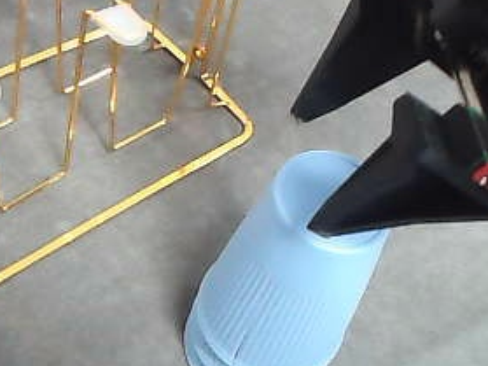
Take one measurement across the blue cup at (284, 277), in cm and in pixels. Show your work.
True size ≈ 7.0 cm
Edges: (229, 241), (349, 321)
Size in pixels = √((349 - 229)² + (321 - 241)²) = 144 px
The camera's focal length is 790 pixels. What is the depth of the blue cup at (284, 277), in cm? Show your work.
Distance from the camera = focal length × true size / size in pixels = 790 × 7.0 / 144 = 38.4 cm
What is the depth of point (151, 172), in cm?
51.8
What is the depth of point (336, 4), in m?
0.676
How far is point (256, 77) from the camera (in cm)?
59.7
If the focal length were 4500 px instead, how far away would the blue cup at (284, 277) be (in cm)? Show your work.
Distance from the camera = focal length × true size / size in pixels = 4500 × 7.0 / 144 = 218.8 cm
